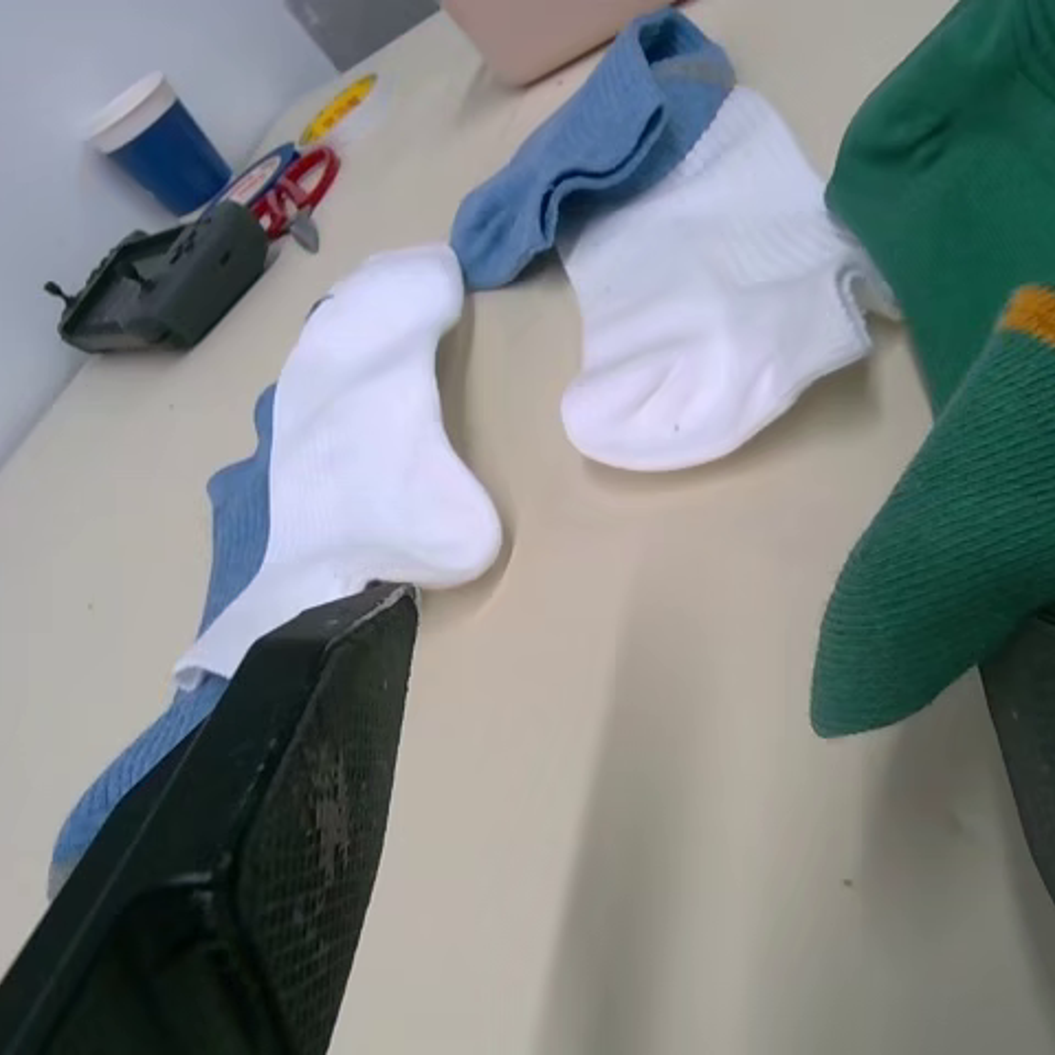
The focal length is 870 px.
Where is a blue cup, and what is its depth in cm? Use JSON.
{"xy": [143, 130], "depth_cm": 62.7}
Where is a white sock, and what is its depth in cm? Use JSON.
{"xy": [374, 495], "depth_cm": 24.7}
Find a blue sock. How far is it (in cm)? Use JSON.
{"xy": [662, 82], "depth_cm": 29.2}
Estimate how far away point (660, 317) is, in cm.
22.5
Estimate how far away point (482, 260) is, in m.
0.318
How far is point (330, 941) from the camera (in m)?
0.069
